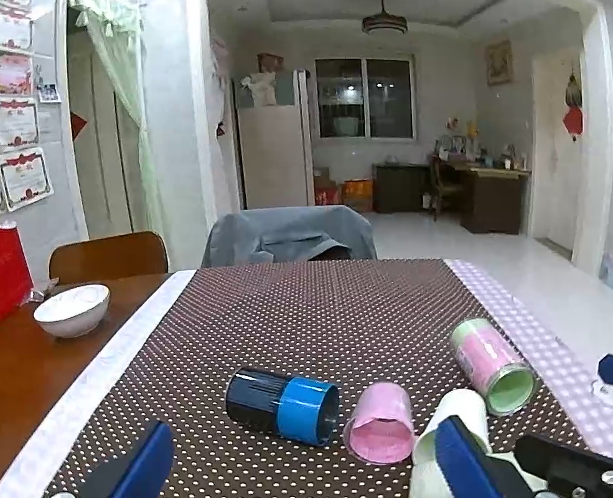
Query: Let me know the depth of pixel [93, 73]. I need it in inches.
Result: Estimated at 79.7 inches.
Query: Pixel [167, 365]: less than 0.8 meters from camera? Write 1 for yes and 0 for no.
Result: 1
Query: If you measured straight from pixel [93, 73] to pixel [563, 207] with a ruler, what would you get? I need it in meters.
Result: Looks like 4.275 meters.
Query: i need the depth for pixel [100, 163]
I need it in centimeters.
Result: Around 220.7 centimeters.
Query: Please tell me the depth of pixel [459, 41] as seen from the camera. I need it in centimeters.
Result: Looks like 450.0 centimeters.
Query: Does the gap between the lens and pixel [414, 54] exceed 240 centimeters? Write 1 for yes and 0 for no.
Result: 1
